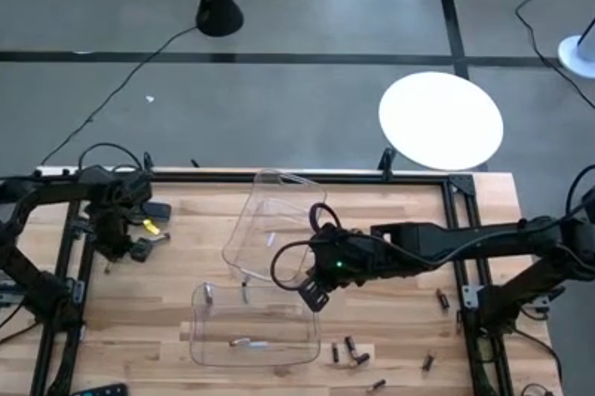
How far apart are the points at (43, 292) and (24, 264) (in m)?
0.102
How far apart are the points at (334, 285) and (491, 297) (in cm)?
31.4
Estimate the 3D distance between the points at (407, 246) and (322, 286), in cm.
17.4
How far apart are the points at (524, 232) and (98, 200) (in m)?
0.701
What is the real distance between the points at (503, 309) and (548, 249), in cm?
26.2
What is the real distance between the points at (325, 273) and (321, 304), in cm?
6.1
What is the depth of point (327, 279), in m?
0.823
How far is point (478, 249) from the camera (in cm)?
66.8
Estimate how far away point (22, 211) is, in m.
0.720
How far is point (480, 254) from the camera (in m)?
0.680
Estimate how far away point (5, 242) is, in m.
0.706
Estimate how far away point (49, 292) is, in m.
0.898
